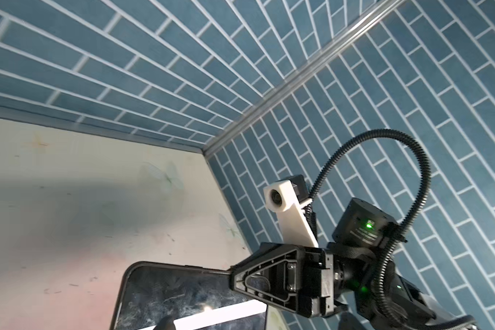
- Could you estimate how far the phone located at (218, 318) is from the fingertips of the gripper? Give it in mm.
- 140mm.
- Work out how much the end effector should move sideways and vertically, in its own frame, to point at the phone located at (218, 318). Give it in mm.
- 31mm to the left, then 108mm down.
